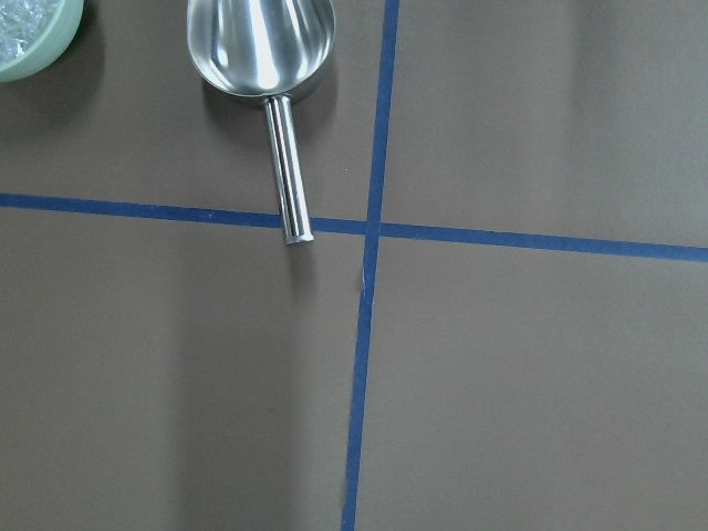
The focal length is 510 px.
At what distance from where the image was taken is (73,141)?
373 mm

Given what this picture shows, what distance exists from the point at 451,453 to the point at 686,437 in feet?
0.557

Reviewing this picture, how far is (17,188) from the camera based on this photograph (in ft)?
1.229

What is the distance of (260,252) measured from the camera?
1.222ft

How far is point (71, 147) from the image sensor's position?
0.373 metres

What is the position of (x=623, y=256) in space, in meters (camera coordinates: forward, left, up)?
(0.368, -0.193, 0.006)

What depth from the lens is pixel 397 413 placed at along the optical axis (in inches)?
14.64

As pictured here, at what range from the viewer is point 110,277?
1.229ft

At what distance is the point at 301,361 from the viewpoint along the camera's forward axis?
0.373 metres

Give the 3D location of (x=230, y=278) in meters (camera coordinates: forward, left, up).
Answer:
(0.373, 0.091, -0.010)

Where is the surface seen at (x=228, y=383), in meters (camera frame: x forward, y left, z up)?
(0.374, 0.093, -0.087)

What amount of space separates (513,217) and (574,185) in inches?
1.93

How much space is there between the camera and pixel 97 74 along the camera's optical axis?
37.2 cm

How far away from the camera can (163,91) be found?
37.1 cm

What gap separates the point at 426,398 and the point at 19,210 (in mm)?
328

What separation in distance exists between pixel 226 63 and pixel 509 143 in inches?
8.05

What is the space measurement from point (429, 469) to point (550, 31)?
1.075ft

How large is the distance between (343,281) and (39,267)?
0.224 m
